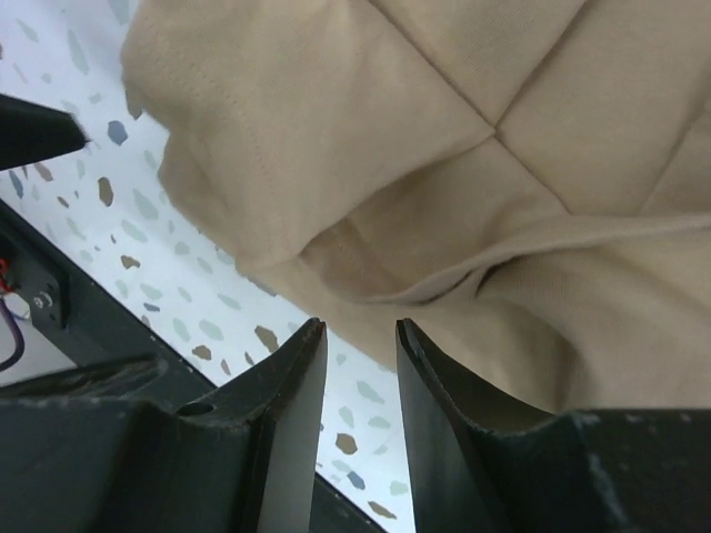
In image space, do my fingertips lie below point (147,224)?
Yes.
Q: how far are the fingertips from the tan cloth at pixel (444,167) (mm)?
Distance is 59 mm.
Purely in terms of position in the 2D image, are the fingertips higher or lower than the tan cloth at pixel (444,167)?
The fingertips are lower in the 2D image.
